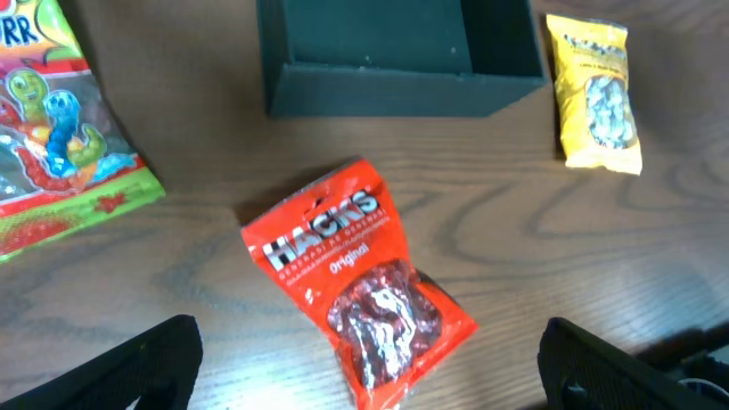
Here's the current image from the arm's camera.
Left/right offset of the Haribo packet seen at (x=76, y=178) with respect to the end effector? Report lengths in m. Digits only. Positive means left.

0.163

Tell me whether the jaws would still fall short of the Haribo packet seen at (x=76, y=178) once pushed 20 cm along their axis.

No.

